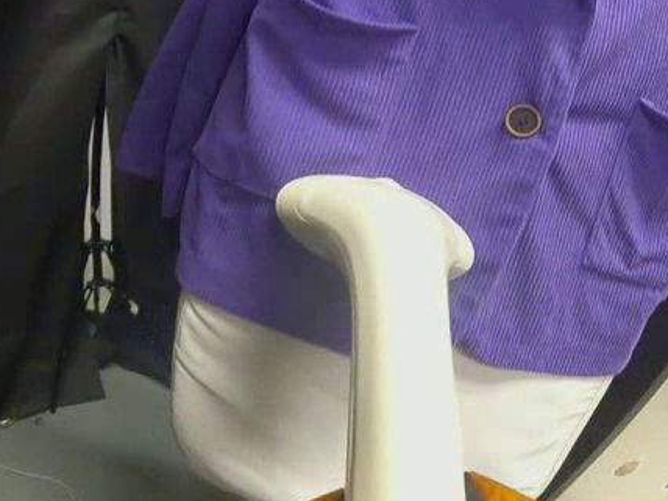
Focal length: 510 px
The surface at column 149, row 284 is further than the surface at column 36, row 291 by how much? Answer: Roughly 18.5 cm.
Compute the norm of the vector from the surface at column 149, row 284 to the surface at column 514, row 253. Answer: Somewhere around 105.8 cm.
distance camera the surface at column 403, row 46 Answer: Somewhere near 29.3 cm.
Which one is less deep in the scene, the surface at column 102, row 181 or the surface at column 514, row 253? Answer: The surface at column 514, row 253 is in front.
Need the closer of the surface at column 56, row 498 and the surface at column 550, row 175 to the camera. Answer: Looks like the surface at column 550, row 175.
